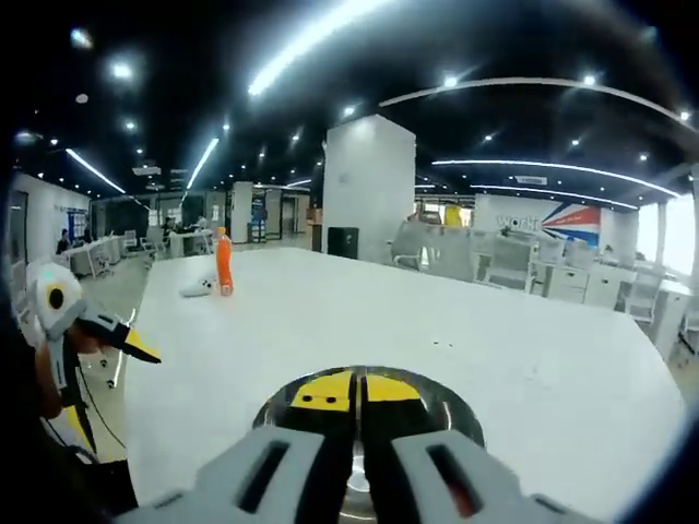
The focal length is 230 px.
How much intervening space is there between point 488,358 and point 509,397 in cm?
12.4

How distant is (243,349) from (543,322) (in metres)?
0.792

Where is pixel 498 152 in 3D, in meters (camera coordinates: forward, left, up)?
(3.713, -2.827, 2.298)

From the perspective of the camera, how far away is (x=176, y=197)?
555.1 centimetres

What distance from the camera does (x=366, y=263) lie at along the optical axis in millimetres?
1318

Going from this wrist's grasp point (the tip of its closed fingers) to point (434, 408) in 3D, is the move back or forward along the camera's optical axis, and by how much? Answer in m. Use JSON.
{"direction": "forward", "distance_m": 0.055}

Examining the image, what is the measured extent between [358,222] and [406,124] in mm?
1965

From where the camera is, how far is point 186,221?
5.554 m

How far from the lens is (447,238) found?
2.174m

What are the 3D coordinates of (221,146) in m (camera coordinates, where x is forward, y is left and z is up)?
(3.728, 2.933, 2.464)

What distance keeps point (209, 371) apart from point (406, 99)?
3.414 metres

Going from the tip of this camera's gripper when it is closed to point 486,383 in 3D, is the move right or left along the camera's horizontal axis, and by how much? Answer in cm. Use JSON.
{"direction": "right", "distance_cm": 20.4}

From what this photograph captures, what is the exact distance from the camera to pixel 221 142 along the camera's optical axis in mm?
3547

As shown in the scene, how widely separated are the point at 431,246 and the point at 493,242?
0.638 meters

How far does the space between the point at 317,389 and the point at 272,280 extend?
0.897 m

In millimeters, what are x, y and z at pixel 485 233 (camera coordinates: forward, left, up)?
(2025, -1227, 305)

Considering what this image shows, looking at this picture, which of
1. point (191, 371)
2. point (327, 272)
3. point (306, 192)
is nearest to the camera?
point (191, 371)

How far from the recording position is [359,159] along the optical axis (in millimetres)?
2977

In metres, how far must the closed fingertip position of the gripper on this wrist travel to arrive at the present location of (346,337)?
0.379

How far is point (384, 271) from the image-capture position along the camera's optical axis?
1.140 meters

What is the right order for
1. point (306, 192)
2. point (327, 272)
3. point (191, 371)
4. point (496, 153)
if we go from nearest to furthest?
point (191, 371)
point (327, 272)
point (496, 153)
point (306, 192)

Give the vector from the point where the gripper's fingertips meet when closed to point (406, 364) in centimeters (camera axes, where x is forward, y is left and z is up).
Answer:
(26.7, -7.4, -13.1)

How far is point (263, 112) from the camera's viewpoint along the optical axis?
2.808 meters

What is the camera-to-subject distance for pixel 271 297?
71.1cm

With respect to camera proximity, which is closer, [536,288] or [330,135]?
[536,288]

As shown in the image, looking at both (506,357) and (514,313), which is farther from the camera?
(514,313)

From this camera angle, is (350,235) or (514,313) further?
(350,235)
